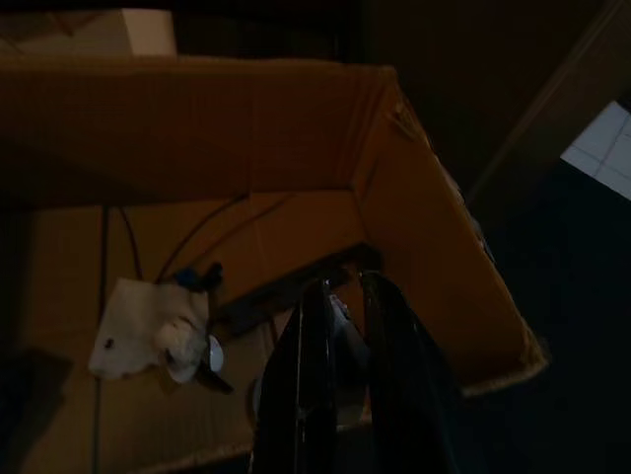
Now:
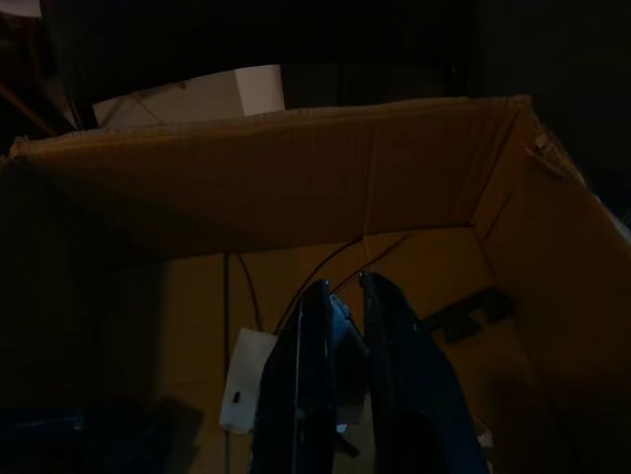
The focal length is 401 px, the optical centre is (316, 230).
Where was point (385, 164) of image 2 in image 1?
[266, 121]
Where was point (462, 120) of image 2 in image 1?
[337, 85]
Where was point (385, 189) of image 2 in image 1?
[268, 146]
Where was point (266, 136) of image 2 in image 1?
[143, 80]
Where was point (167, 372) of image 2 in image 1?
[32, 323]
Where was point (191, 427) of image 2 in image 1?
[58, 376]
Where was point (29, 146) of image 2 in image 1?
out of view
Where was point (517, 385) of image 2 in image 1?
hidden
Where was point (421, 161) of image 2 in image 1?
[301, 121]
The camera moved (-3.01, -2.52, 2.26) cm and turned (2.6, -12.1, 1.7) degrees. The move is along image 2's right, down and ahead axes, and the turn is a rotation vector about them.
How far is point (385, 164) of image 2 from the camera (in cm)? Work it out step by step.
Same point in image 1: (266, 121)
Lens distortion: small
With the camera's turn undone = (266, 121) rotated by (-2.6, 12.1, -1.7) degrees = (348, 141)
Parallax in x = 348 - 385 = -37 px
Pixels from centre = 348 - 316 = 32 px
Depth = (focal length * move right - pixels from centre * move ahead) / parallax = (401 * (-3.01) - 32 * 2.26) / (-37) = (-1207.01 - 72.32) / (-37) = -1279.33 / (-37) = 34.6 cm
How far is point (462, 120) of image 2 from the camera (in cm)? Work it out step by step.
Same point in image 1: (337, 85)
Lens distortion: small
With the camera's turn undone = (337, 85) rotated by (-2.6, 12.1, -1.7) degrees = (419, 99)
Parallax in x = 419 - 462 = -43 px
Pixels from centre = 419 - 316 = 103 px
Depth = (focal length * move right - pixels from centre * move ahead) / parallax = (401 * (-3.01) - 103 * 2.26) / (-43) = (-1207.01 - 232.78) / (-43) = -1439.79 / (-43) = 33.5 cm
